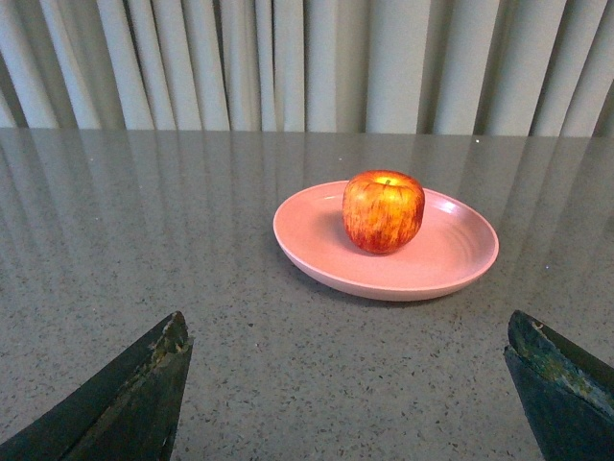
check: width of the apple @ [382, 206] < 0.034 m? No
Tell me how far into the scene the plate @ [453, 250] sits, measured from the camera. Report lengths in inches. 13.5 in
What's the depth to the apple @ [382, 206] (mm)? 300 mm
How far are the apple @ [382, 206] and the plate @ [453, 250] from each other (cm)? 9.1 cm
